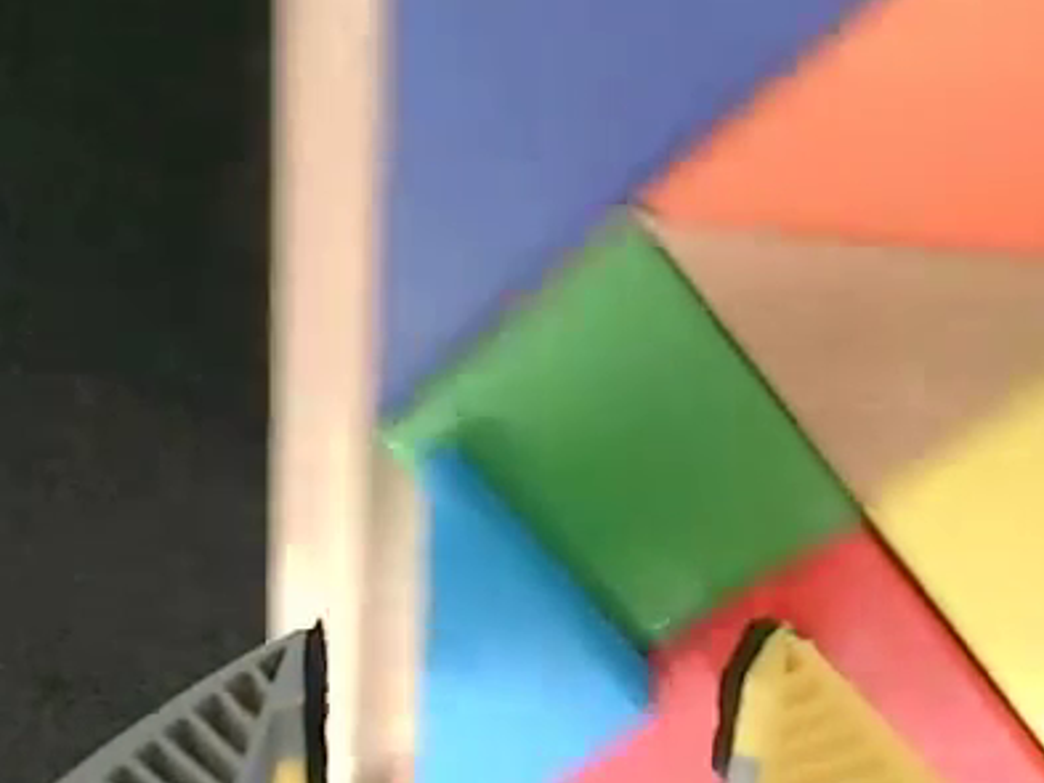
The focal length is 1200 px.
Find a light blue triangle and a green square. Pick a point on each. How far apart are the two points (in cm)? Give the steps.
Light blue triangle: pixel (508, 664), depth ≈ 14.1 cm
Green square: pixel (641, 433), depth ≈ 13.3 cm
Offset across the image ≈ 3.0 cm
Depth offset = 14.1 − 13.3 = 0.8 cm
Straight-line distance = √(offset across the image² + depth offset²) = √(3.0² + 0.8²) = 3.1 cm
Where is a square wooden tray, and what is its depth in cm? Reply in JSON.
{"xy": [322, 264], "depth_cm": 13.9}
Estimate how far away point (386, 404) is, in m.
0.143
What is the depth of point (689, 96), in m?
0.124
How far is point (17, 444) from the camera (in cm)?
15.2
